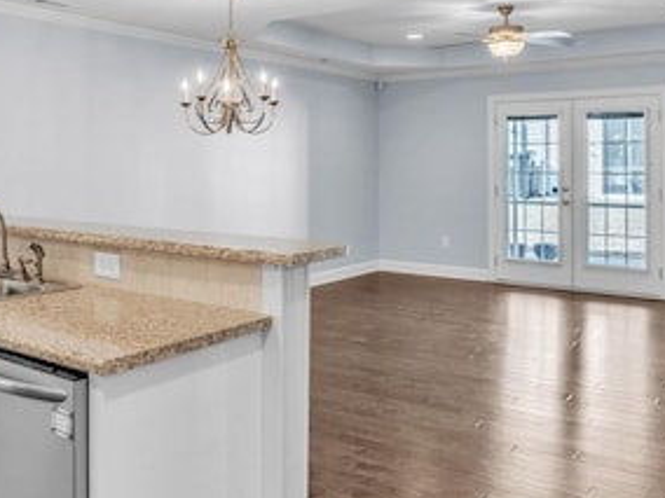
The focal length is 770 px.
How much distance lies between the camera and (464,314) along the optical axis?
7153 mm

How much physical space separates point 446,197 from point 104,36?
15.6ft

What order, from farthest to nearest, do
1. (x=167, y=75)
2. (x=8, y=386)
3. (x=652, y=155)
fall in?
(x=652, y=155) → (x=167, y=75) → (x=8, y=386)

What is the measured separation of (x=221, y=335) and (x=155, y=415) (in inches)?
10.9

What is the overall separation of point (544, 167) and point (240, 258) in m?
7.00

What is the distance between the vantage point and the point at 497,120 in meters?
8.84

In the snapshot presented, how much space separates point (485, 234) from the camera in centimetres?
903

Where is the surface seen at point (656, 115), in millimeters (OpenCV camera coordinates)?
(3086, -1336, 8101)

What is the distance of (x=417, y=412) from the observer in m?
4.42

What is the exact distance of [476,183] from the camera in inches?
356

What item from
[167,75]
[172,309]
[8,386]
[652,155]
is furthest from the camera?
[652,155]

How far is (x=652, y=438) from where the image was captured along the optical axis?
4239mm

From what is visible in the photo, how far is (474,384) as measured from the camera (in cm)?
501

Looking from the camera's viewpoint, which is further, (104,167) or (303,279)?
(104,167)

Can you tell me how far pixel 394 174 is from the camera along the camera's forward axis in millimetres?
9519

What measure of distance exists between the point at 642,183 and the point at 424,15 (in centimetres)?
321

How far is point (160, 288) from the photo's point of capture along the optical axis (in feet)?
8.25

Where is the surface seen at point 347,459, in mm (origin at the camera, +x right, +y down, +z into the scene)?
(45, 946, 3703)

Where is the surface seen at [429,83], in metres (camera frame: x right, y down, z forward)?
(1.10, -1.95, 9.18)

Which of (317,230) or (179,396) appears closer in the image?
(179,396)

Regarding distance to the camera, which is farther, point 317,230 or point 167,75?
point 317,230

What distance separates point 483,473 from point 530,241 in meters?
5.50

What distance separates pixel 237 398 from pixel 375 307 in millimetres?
5219
